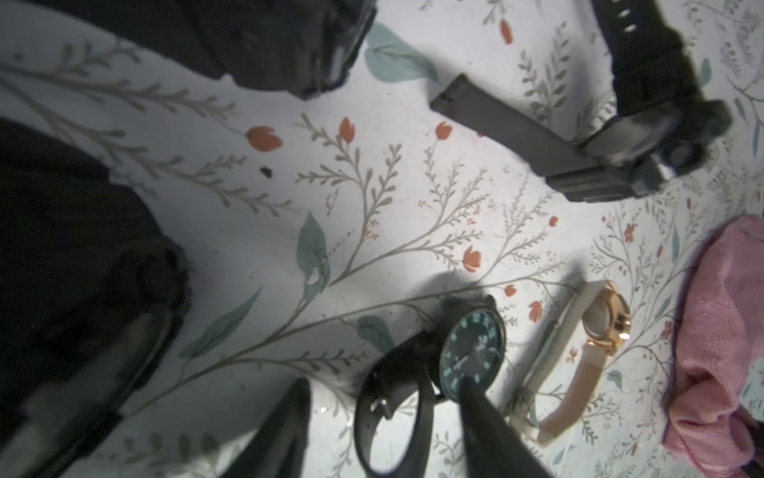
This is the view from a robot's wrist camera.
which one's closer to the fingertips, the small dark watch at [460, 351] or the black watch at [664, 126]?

the small dark watch

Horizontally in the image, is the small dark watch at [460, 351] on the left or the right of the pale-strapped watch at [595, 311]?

left

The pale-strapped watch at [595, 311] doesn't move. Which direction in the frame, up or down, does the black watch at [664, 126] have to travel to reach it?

down

